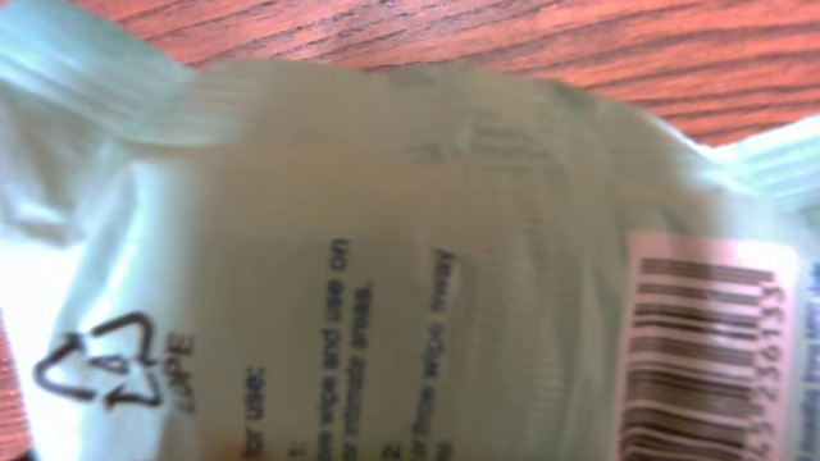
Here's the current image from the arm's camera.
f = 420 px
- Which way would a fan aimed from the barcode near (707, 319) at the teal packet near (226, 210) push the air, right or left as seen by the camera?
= left
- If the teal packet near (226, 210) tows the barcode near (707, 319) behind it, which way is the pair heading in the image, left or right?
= left
